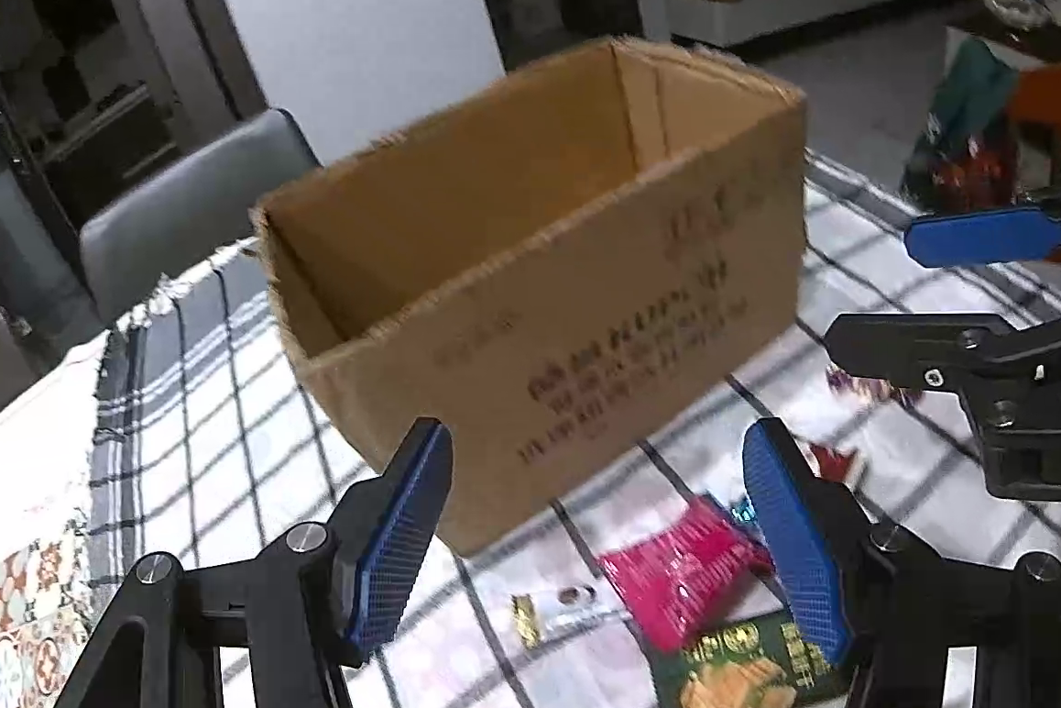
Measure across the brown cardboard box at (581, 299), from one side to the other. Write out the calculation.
Real span ~ 20.3 cm
Opposite edges: (479, 94), (648, 433)
Span in the image = sqrt((648 - 479)**2 + (433 - 94)**2) = 379 px
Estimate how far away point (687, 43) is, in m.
2.42
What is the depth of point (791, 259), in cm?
28.2
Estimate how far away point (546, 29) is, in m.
3.40
